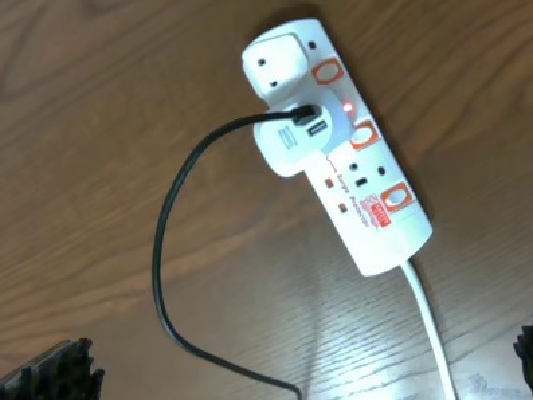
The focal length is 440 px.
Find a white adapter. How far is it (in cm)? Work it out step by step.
Pixel: (336, 149)
Edges: (261, 35), (392, 267)
Size in the image = √((392 - 261)² + (267 - 35)²) = 266 px
Physical size ≈ 20.6 cm
Depth = focal length × physical size / size in the image = 440 × 20.6 / 266 = 34.1 cm
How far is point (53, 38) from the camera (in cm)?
40.4
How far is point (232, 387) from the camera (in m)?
0.42
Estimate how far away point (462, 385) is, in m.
0.37
